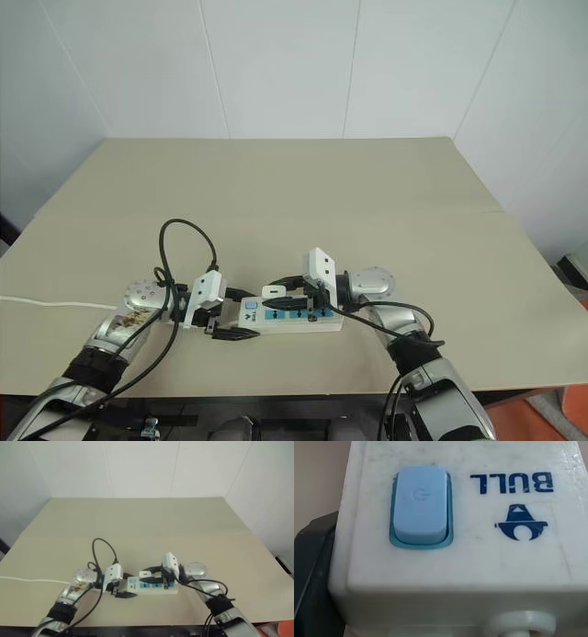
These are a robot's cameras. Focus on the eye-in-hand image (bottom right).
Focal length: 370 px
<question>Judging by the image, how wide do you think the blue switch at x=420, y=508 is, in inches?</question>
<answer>0.5 in</answer>
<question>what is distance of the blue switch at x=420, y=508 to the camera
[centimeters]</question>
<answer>7.6 cm</answer>
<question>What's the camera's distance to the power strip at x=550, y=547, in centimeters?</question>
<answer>7.4 cm</answer>
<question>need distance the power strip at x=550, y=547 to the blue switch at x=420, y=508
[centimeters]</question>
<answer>2.8 cm</answer>
